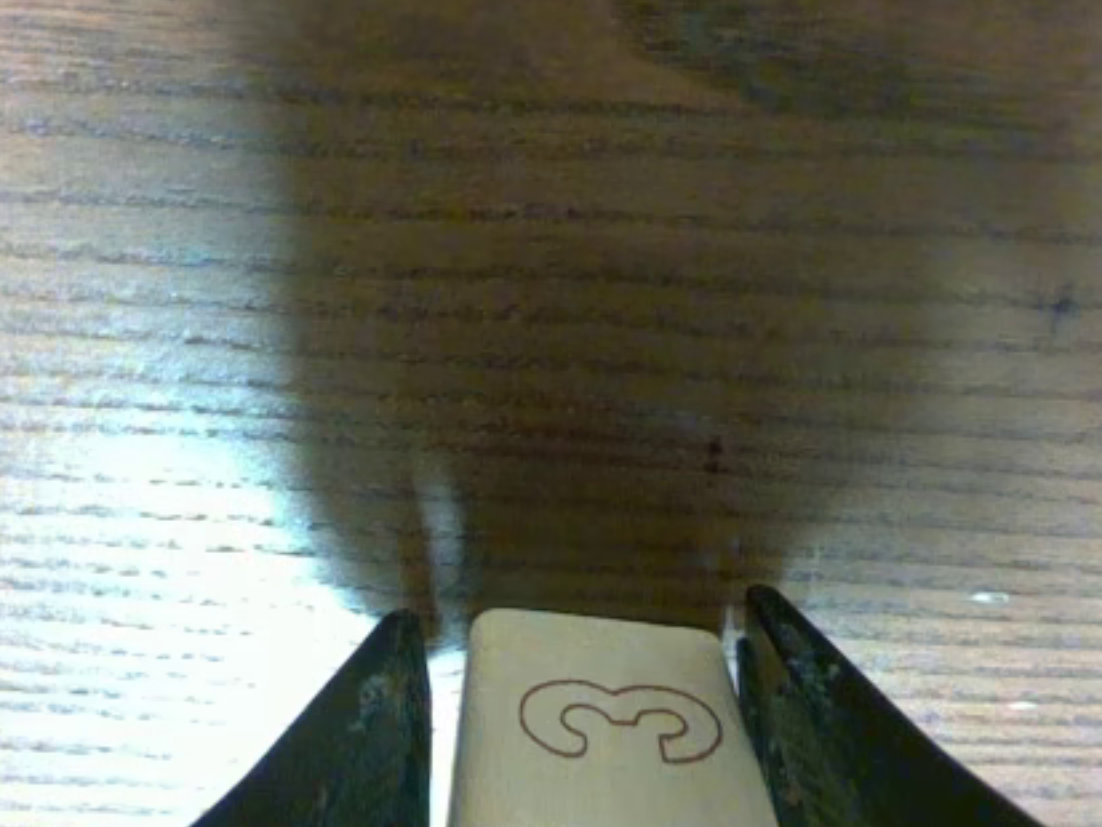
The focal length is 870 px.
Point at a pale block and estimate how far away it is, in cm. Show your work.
Location: (607, 758)
Edge pixels: (462, 726), (740, 726)
Size in pixels = 740 - 462 = 278 px
True size ≈ 2.7 cm
Distance = focal length × true size / size in pixels = 870 × 2.7 / 278 = 8.4 cm
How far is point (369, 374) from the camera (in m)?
0.09
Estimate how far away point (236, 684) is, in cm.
10.2
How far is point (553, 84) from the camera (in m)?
0.08
